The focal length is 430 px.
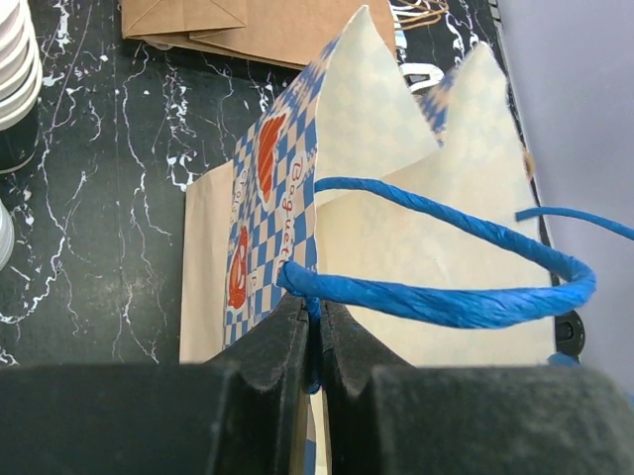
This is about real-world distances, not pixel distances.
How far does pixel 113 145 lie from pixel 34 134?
7.6 cm

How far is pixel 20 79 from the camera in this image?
247 millimetres

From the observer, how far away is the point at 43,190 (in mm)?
362

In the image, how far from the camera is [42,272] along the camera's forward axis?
347 millimetres

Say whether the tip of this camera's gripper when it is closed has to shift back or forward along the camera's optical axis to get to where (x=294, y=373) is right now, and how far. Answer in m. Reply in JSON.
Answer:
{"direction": "back", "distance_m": 0.073}

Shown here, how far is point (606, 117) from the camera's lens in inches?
24.12

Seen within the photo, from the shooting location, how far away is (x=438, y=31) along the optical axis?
65.0cm

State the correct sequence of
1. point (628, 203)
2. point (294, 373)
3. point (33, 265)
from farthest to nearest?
point (628, 203) → point (33, 265) → point (294, 373)

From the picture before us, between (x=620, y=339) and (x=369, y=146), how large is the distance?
0.597 metres

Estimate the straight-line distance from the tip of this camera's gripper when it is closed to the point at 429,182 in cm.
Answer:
9.7

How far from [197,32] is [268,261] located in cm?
33.3

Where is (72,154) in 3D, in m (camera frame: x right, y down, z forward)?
(-0.217, -0.073, 0.380)

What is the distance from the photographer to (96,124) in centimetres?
39.5

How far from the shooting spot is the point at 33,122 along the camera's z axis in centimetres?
31.4

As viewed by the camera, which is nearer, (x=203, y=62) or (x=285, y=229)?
(x=285, y=229)

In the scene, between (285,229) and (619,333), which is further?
(619,333)

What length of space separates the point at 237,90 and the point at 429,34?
33.9 centimetres

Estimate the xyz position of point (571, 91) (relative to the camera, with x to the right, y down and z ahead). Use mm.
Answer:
(396, -227, 659)

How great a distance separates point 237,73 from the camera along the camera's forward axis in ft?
1.561

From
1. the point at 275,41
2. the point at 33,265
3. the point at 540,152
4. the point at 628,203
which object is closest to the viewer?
the point at 33,265

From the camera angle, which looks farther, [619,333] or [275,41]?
[619,333]

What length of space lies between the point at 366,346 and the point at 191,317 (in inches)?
12.26

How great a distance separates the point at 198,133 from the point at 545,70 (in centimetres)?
58.5

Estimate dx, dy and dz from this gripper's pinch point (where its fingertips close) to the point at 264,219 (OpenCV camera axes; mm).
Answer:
(-20, -27, 29)

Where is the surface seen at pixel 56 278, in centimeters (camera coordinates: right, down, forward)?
(-21.4, 3.4, 35.1)

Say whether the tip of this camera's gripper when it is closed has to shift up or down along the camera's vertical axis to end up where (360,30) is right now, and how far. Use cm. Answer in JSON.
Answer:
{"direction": "up", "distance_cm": 11.2}

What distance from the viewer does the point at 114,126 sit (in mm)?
402
